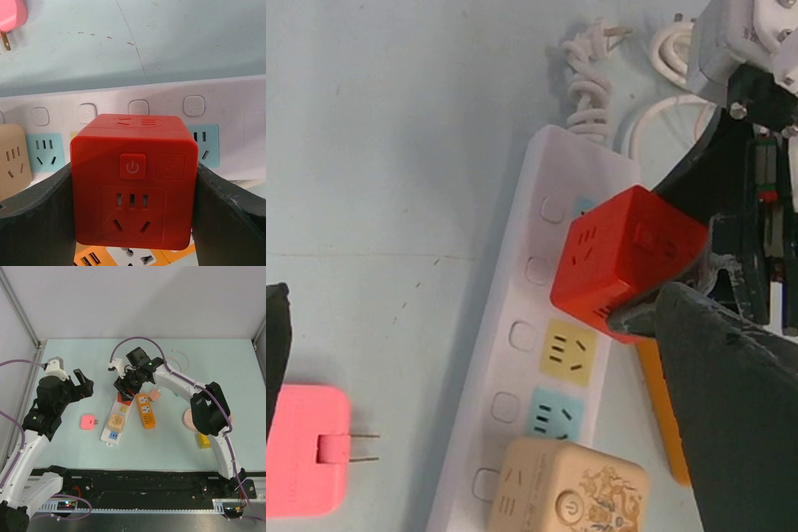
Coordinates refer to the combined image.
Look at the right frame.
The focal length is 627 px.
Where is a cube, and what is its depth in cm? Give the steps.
Position in the image: (624, 251)
Endpoints: (583, 322), (662, 198)
Size in pixels = √((662 − 583)² + (322 − 198)²) = 147 px
Actual size ≈ 7.9 cm
Depth = focal length × actual size ÷ size in pixels = 627 × 7.9 ÷ 147 = 33.7 cm
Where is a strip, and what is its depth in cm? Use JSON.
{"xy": [542, 219], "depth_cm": 39.5}
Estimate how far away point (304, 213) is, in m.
0.373
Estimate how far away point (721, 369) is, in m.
0.107
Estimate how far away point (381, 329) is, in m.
0.370
